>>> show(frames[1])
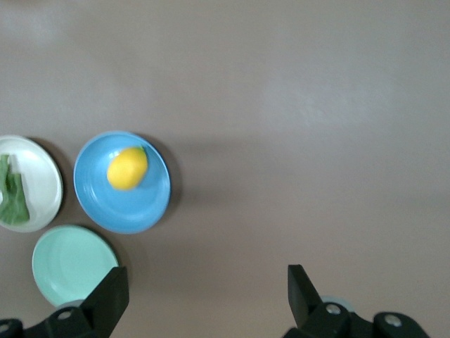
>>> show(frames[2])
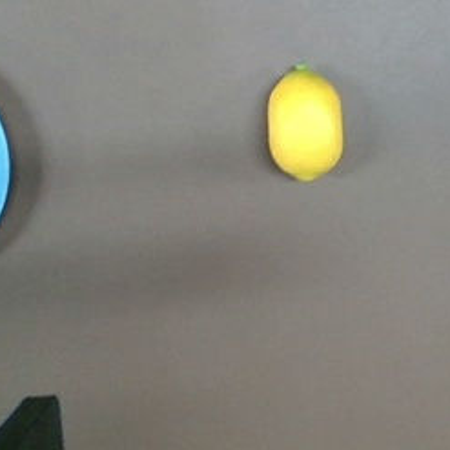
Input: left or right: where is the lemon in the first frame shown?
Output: left
